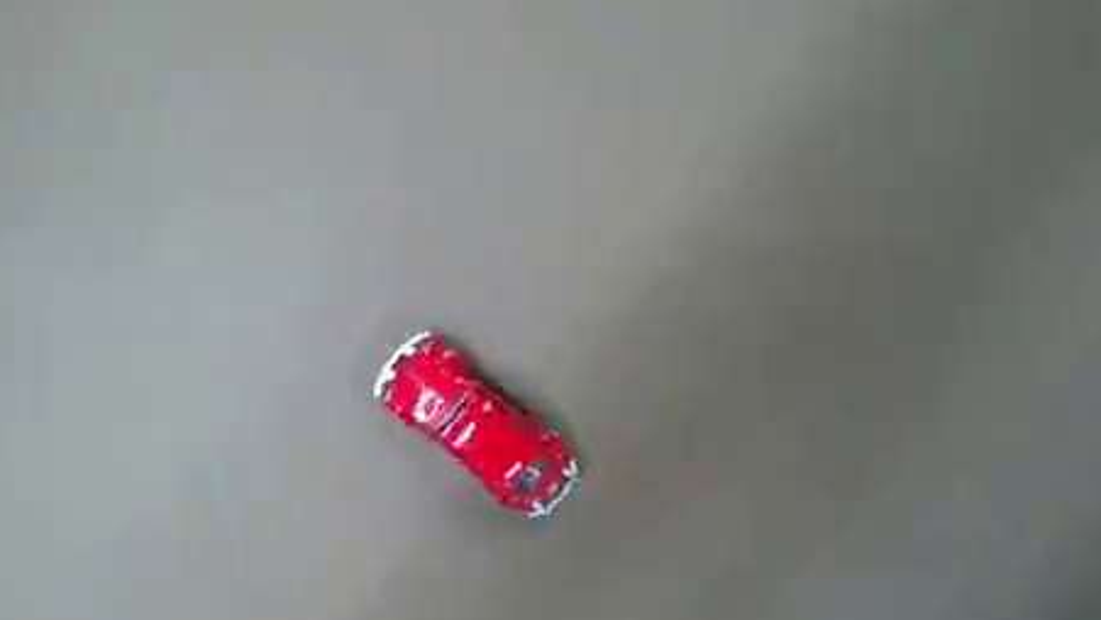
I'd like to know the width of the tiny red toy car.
About 3.9 cm

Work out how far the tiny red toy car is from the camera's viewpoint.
About 48.5 cm

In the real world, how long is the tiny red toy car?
About 11.8 cm

